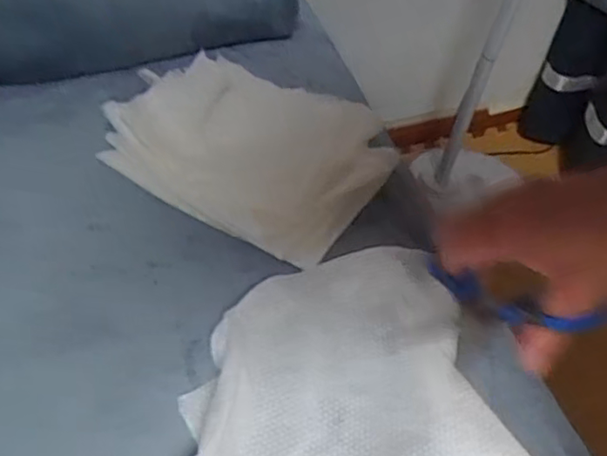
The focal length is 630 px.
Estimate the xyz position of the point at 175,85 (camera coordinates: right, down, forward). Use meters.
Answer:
(-0.125, -0.140, 0.616)

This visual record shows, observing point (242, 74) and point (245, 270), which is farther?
point (242, 74)

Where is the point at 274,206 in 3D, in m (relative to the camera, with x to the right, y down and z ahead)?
(-0.026, -0.020, 0.568)

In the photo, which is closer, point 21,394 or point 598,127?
point 21,394

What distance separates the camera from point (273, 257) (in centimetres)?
55.9

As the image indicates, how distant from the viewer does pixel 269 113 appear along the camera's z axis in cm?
62.3

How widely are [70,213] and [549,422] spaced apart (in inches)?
17.63

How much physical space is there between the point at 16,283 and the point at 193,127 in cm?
21.4

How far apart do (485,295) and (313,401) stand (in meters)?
0.17

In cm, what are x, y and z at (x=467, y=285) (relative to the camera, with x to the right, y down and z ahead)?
(10.3, 3.6, 39.6)

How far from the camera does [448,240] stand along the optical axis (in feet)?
1.34

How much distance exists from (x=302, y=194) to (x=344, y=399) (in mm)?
188

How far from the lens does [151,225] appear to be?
1.918ft

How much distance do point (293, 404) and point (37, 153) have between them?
354 millimetres

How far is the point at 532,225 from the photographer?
39.2 cm

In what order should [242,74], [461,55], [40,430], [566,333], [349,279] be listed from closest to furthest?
[566,333]
[40,430]
[349,279]
[242,74]
[461,55]

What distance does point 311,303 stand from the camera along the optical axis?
1.714 ft

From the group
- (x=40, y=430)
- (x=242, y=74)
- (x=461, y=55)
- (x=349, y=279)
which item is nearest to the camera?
(x=40, y=430)

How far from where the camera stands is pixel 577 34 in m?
1.41

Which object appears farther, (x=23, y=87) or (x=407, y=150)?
(x=407, y=150)

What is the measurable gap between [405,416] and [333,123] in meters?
0.29

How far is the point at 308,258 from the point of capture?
561 mm

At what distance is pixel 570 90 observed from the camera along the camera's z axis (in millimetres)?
1443
